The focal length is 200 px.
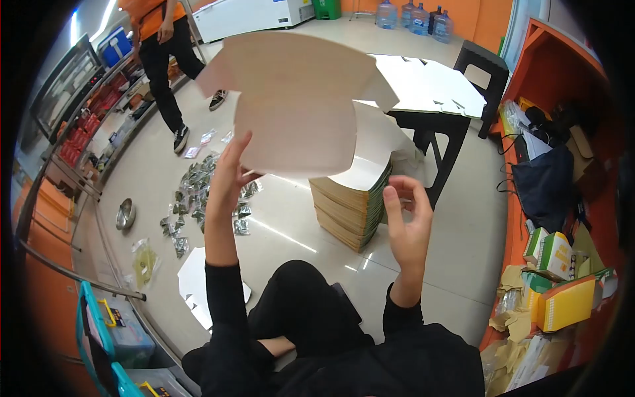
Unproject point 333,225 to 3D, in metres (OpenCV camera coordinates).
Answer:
(0.039, 0.074, 0.620)

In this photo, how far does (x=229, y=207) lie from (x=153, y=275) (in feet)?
2.839

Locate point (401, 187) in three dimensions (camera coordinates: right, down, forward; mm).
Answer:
(109, -19, 261)

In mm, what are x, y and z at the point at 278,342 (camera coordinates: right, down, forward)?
(-126, 420, 488)

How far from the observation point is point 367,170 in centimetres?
39.2

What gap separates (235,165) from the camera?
27.1cm

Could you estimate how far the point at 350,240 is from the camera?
0.612 m

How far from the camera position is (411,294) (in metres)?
0.254

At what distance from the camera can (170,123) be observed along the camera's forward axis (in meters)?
1.027

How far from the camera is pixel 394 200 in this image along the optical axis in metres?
0.234

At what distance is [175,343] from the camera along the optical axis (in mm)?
510

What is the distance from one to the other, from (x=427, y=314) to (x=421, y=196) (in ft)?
1.761

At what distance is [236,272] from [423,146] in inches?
34.89

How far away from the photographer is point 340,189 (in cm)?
42.3

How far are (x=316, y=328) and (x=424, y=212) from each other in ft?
1.399

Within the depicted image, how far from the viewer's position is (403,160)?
1.408ft
